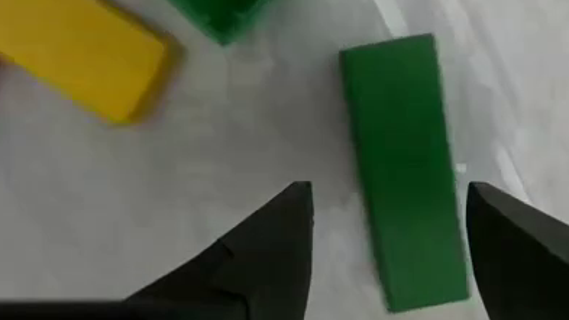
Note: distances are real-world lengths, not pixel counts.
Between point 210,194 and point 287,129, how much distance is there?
0.029 meters

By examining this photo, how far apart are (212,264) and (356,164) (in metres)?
0.073

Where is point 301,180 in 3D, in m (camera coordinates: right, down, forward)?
(0.005, 0.006, 0.137)

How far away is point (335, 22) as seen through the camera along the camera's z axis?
0.415ft

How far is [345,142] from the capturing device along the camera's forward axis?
0.134 metres

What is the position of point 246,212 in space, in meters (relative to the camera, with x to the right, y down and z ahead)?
(-0.010, 0.015, 0.140)

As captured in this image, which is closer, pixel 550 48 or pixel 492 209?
pixel 492 209

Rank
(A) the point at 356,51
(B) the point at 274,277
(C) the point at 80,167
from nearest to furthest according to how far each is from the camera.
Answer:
1. (B) the point at 274,277
2. (A) the point at 356,51
3. (C) the point at 80,167

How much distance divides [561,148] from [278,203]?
0.299 ft

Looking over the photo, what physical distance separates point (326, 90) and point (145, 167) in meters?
0.055

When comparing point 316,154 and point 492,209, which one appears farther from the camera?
point 316,154

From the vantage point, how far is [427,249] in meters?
0.127

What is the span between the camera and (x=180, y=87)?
133 millimetres

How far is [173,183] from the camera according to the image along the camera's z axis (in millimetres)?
139

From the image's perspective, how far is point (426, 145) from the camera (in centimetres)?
12.0

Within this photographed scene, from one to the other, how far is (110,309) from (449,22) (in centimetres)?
11.6

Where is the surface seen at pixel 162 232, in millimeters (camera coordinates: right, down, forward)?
(-34, 21, 142)

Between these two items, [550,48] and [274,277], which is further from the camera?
[550,48]

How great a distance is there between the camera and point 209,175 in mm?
138

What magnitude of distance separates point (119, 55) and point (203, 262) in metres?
0.067

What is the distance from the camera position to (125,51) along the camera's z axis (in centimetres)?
11.6

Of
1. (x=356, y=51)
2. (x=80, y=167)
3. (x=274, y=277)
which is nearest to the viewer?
(x=274, y=277)

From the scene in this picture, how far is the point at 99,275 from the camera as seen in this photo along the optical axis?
0.146 m
